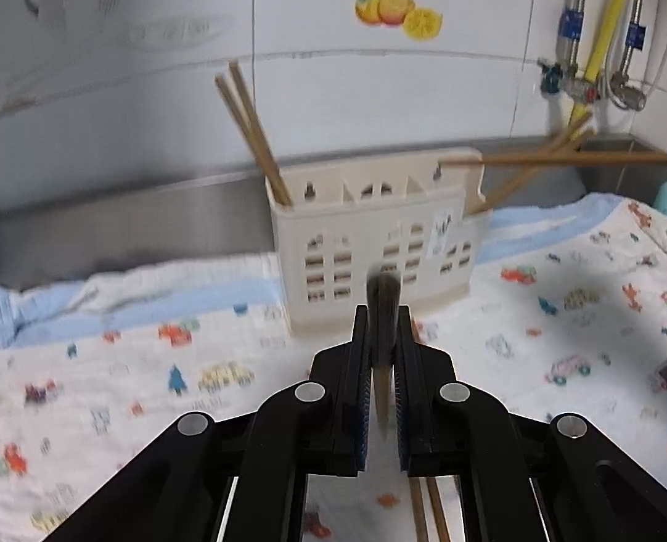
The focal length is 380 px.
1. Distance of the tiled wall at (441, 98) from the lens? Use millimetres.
391mm
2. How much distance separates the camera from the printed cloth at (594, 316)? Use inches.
13.7in
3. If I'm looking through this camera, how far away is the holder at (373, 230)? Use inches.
11.0in
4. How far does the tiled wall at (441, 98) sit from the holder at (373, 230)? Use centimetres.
21.9cm
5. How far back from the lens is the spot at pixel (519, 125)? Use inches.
17.4in
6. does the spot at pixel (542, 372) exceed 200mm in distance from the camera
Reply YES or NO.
YES
